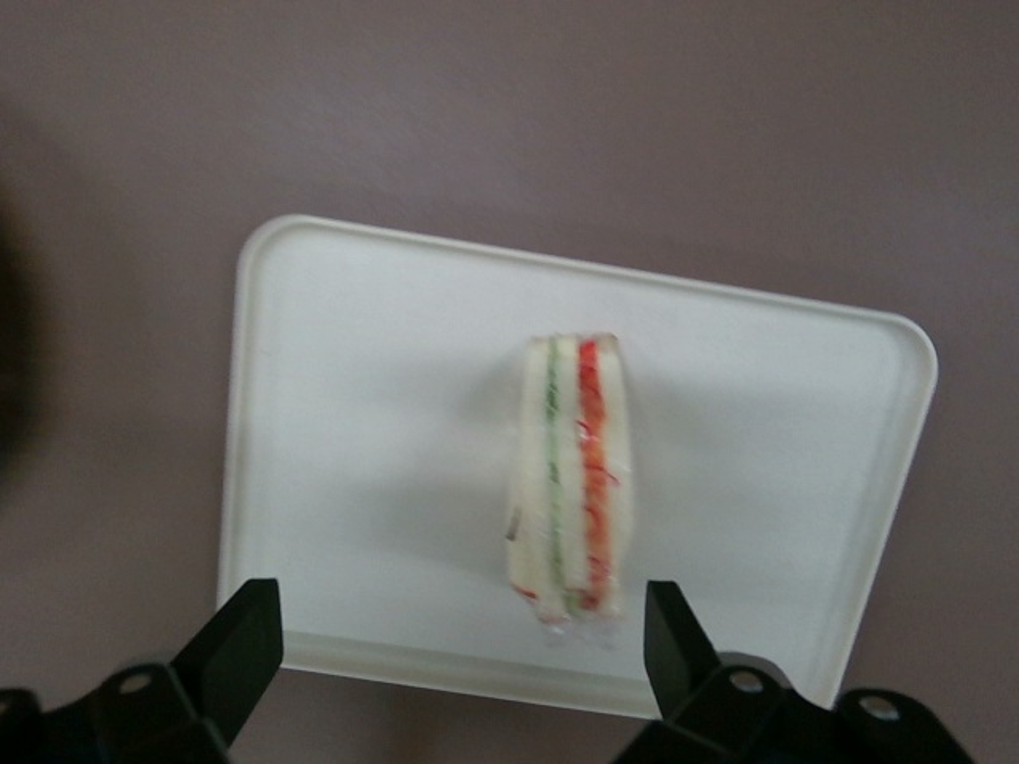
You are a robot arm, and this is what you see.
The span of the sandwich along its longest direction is 157 mm.
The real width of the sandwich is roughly 70 mm.
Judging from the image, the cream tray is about 391 mm long.
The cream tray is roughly 273 mm across.
